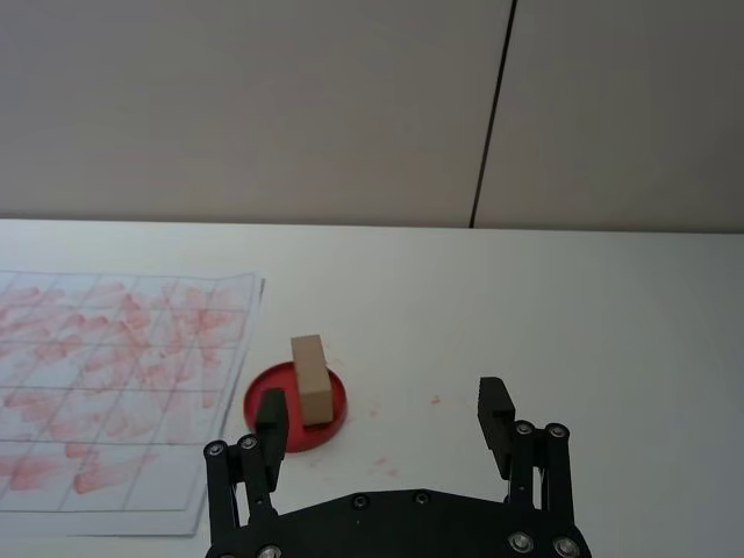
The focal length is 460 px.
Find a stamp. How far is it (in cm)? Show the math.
Position in the image: (310, 373)
Edges: (306, 336), (320, 423)
Size in the image = sqrt((320 - 306)^2 + (423 - 336)^2) = 88 px
Actual size: about 5.1 cm
Depth = focal length * actual size / size in the image = 460 * 5.1 / 88 = 26.7 cm
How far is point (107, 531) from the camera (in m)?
0.229
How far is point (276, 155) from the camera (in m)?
0.410
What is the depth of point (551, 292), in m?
0.385
